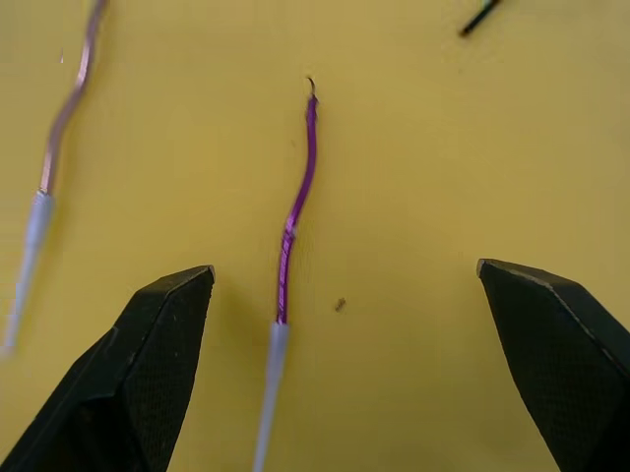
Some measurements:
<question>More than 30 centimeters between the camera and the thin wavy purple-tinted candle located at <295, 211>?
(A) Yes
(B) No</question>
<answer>B</answer>
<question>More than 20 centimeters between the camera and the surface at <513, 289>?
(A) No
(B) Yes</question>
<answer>A</answer>
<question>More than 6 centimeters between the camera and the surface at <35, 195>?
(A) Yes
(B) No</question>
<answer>A</answer>
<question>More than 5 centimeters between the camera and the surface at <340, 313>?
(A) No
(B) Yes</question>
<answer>B</answer>
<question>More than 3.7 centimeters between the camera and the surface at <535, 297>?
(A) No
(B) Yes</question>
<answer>B</answer>
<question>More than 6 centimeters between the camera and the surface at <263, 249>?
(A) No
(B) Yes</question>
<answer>B</answer>
